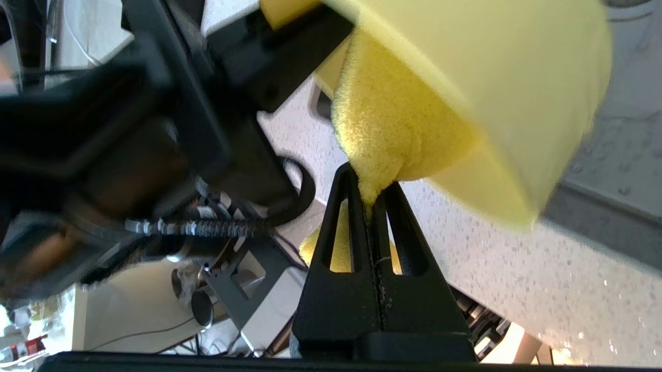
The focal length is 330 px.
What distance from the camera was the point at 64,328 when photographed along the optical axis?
1257 mm

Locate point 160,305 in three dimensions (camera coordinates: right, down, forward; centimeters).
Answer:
(-93.8, 64.8, 180.7)

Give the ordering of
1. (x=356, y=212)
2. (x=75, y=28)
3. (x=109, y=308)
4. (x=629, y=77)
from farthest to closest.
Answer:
1. (x=109, y=308)
2. (x=75, y=28)
3. (x=629, y=77)
4. (x=356, y=212)

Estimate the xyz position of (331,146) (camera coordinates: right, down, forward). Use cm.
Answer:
(-0.1, -5.2, 43.2)

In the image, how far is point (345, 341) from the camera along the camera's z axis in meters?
0.07

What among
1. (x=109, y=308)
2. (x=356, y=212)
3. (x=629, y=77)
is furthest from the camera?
(x=109, y=308)

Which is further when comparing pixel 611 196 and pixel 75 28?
pixel 75 28

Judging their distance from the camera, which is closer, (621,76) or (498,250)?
(498,250)

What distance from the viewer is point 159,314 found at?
1.76 m

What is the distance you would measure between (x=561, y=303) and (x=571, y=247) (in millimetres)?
52

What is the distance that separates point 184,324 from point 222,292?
4.755ft

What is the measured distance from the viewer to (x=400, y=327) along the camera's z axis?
0.07 metres

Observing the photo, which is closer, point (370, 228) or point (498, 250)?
point (370, 228)

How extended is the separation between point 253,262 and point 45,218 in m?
0.43

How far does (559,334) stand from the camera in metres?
0.30

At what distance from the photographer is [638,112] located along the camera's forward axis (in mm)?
410

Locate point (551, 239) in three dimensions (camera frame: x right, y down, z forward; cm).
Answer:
(19.6, 4.8, 29.7)

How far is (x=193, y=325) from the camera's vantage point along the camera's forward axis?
178.1cm

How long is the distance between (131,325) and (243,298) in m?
1.50

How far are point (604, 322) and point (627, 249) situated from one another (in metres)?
0.07

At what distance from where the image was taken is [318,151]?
0.45 m

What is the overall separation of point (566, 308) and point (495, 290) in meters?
0.06

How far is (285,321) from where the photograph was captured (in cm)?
48.7
